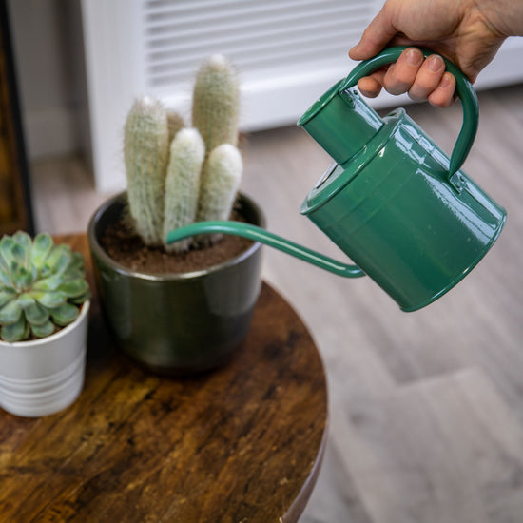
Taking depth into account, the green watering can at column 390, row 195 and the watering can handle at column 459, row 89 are 0.10 metres apart.
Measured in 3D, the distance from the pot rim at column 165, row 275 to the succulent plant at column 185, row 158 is 0.11 metres.
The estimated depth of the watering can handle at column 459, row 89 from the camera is 0.84 metres.
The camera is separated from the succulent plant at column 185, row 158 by 0.97 metres.
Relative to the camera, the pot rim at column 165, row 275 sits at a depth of 0.97 metres.
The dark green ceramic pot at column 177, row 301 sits 0.98 metres from the camera.
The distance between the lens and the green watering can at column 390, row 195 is 0.84 metres.
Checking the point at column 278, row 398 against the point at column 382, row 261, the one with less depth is the point at column 382, row 261.
